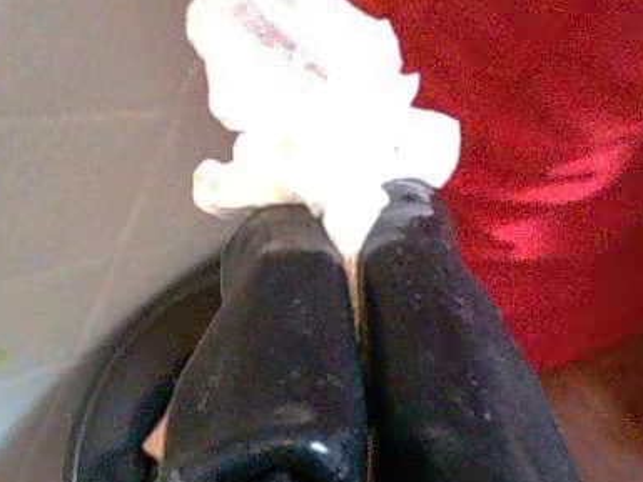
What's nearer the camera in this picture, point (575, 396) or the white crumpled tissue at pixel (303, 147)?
The closer one is the white crumpled tissue at pixel (303, 147).

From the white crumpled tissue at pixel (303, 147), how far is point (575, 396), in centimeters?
Straight line: 68.5 cm.

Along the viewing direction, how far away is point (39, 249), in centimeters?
Approximately 33.3 cm.

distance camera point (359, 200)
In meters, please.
Maybe 0.084 m.

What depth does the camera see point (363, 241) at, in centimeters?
Estimated at 7.9 cm.

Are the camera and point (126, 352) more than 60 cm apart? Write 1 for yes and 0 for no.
0

